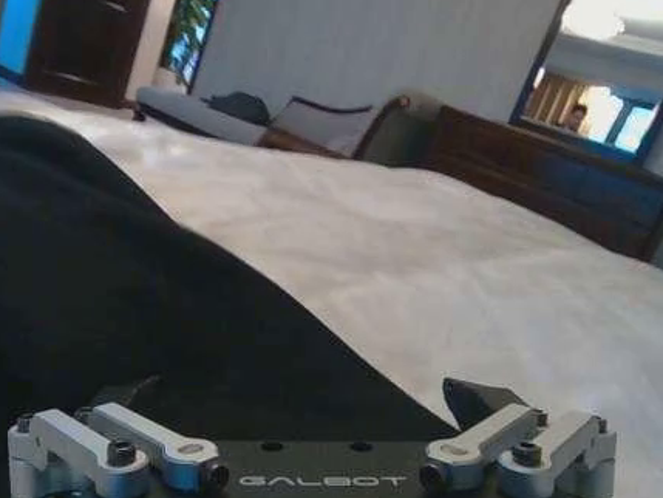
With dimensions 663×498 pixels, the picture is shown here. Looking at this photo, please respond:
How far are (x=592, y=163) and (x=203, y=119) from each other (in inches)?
84.52

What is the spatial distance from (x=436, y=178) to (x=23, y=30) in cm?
401.0

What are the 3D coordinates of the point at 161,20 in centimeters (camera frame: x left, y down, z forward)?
(145.7, -195.5, 506.0)

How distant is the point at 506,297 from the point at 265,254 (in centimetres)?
24.2

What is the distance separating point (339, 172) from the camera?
105.3cm

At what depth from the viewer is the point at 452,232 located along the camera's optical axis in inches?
30.18

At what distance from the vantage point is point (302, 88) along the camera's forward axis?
4.124m

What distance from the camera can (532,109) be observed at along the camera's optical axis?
11.146ft

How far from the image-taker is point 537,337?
493 millimetres

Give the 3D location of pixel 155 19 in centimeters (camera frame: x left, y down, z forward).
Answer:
(149.1, -194.5, 499.4)

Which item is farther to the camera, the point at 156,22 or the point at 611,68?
the point at 156,22

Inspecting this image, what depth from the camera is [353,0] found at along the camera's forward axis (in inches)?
154.13

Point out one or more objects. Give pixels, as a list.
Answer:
- dark fabric (50, 263)

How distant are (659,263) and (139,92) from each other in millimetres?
3160

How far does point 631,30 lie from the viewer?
315.9cm

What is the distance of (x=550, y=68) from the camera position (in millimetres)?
3342

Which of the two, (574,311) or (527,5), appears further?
(527,5)

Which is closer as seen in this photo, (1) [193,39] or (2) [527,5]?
(2) [527,5]
